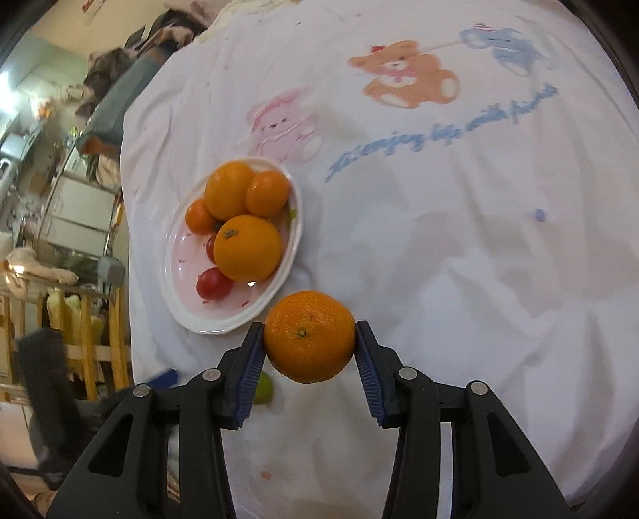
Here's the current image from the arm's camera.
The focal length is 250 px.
Would the green fruit at [264, 386] lead if the small orange at [309, 328] and the green fruit at [264, 386] got reeled in toward the camera together?
Answer:
no
Does moving the white plate at [185, 260] to the image centre require increasing its x-coordinate?
Answer:
yes
